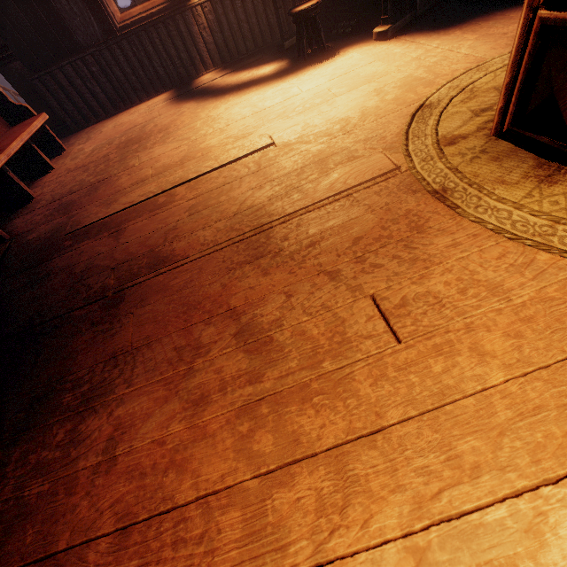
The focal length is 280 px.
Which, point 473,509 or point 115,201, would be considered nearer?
point 473,509

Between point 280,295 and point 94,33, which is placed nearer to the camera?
point 280,295

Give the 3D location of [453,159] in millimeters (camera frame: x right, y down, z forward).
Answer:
(965, -703, 1612)

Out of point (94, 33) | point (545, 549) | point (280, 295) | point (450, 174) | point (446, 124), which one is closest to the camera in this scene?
point (545, 549)

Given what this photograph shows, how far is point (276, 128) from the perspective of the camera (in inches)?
103

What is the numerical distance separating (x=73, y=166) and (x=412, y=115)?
4.07m

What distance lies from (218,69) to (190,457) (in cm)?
575

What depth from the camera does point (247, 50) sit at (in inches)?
188

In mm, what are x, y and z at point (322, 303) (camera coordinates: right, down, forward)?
(175, 90, 1284)

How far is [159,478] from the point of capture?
3.34ft

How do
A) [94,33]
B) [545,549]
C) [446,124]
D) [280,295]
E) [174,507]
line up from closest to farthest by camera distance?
[545,549], [174,507], [280,295], [446,124], [94,33]

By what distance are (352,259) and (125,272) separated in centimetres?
147

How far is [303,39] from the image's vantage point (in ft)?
11.4

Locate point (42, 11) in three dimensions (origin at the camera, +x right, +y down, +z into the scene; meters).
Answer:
(-3.35, -3.78, 3.93)

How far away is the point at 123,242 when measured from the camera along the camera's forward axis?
2133 millimetres

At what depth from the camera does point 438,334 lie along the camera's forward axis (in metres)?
1.05

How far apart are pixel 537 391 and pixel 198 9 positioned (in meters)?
5.99

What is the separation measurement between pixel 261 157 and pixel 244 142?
370 millimetres

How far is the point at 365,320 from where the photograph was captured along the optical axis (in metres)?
1.17

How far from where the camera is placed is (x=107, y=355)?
1464 millimetres

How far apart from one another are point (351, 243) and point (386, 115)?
1.37m

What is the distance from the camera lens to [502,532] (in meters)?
0.71

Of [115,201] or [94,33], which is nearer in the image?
[115,201]
